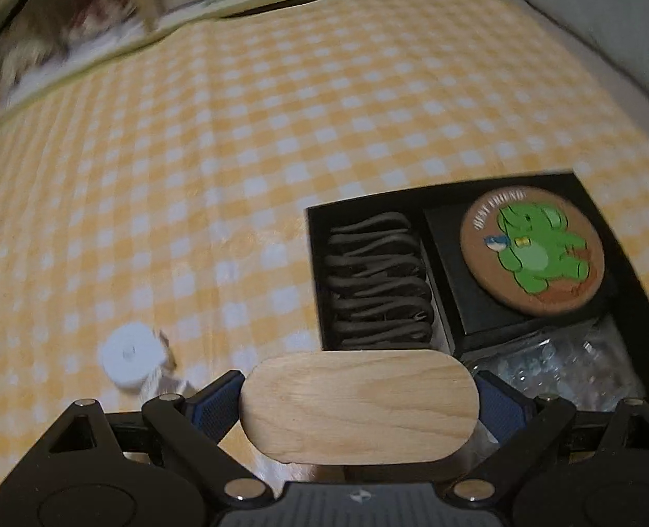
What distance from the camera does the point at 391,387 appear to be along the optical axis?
0.127 m

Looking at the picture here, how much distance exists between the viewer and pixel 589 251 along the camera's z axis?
0.207 metres

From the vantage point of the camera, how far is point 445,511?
0.170ft

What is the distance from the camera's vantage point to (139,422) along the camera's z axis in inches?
3.44

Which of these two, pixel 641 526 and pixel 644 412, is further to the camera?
pixel 644 412

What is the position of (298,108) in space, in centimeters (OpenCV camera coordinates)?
(-3.1, -16.8, 39.6)

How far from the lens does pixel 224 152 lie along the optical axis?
0.372m

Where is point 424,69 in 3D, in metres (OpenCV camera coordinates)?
(0.115, -0.235, 0.413)

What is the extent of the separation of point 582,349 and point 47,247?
480mm

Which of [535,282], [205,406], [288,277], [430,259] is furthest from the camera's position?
[288,277]

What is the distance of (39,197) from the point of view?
0.369 m

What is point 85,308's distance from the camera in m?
0.295

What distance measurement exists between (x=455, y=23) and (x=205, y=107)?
1.245 ft

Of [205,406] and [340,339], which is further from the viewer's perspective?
[340,339]

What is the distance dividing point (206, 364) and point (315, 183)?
0.181 m

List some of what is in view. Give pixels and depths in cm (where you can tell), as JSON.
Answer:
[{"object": "black box", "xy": [615, 238]}, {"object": "oval wooden block", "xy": [358, 407], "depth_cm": 12.6}, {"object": "white disc", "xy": [128, 355], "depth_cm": 25.6}]

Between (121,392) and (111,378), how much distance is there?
1.5 cm

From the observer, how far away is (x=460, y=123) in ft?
1.191
